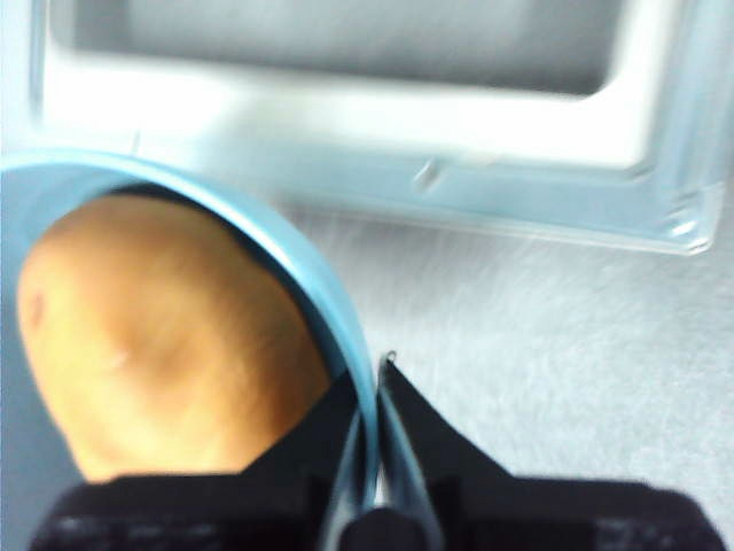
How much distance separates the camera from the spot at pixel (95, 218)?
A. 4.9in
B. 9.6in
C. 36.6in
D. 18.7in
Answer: A
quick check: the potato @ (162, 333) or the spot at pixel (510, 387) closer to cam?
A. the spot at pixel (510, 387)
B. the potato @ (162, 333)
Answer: B
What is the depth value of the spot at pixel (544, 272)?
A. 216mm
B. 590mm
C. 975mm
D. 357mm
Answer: A
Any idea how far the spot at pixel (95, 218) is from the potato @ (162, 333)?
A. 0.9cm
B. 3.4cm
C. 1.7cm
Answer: B
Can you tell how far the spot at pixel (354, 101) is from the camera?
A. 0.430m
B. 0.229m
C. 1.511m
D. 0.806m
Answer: B
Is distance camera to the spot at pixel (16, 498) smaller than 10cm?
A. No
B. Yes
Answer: A
